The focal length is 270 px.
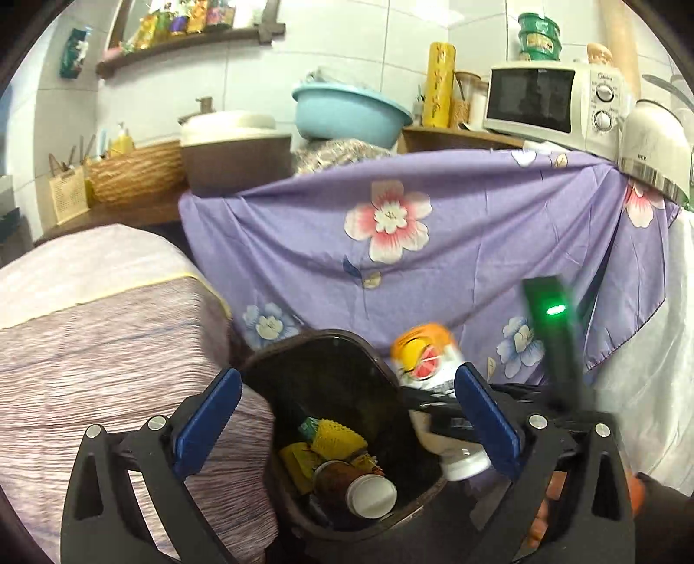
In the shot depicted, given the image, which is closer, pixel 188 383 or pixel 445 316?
pixel 188 383

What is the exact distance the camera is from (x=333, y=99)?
0.519m

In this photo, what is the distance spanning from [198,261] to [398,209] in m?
0.426

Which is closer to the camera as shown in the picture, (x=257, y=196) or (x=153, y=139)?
(x=257, y=196)

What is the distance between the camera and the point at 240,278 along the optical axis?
553 mm

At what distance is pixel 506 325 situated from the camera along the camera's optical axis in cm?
43.6

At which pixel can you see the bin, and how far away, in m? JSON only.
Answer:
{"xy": [347, 368], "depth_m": 0.440}

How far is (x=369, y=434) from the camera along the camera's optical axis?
1.441 feet

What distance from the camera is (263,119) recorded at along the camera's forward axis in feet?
1.577

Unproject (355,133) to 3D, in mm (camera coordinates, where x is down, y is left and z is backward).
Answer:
(-385, -17, -571)

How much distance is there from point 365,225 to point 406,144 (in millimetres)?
683

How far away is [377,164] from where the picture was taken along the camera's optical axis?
400 millimetres

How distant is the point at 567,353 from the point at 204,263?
1.973 feet

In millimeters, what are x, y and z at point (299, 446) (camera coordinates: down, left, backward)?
(321, 100, -478)

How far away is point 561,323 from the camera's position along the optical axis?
0.376 ft

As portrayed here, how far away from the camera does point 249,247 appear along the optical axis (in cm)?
51.4

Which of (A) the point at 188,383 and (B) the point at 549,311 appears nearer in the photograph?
(B) the point at 549,311

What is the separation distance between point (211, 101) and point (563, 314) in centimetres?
100.8
